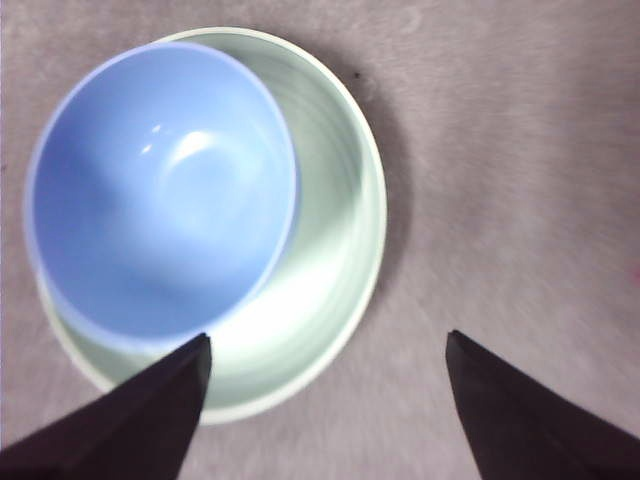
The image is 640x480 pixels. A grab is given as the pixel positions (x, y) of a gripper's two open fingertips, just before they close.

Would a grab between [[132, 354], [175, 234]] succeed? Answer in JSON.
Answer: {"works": true}

